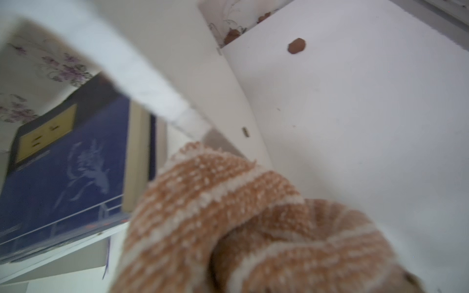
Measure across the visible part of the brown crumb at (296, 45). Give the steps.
True size: about 3.0 cm
Edge pixels: (288, 51), (304, 41)
Size in the image = sqrt((304 - 288)^2 + (51 - 41)^2) = 19 px
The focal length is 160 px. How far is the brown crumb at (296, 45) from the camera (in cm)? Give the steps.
Distance from the camera = focal length * true size / size in the image = 160 * 3.0 / 19 = 25.3 cm
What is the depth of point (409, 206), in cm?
15.6
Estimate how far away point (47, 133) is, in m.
0.169
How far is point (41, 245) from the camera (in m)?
0.112
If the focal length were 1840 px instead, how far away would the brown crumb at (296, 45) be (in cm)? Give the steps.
Distance from the camera = focal length * true size / size in the image = 1840 * 3.0 / 19 = 290.5 cm
